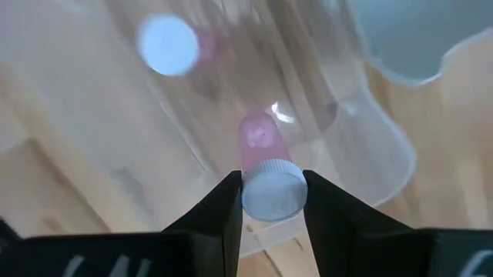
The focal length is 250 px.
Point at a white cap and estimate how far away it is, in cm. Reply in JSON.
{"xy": [274, 195], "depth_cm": 8.9}
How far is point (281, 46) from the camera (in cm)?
16.7
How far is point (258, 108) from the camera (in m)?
0.184
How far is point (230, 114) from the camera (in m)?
0.187
